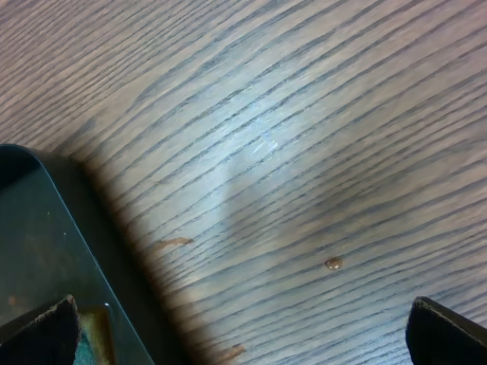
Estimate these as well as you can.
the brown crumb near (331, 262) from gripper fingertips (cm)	11.9
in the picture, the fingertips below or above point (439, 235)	below
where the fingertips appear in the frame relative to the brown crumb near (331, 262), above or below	below
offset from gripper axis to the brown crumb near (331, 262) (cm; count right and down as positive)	5.2, 5.2
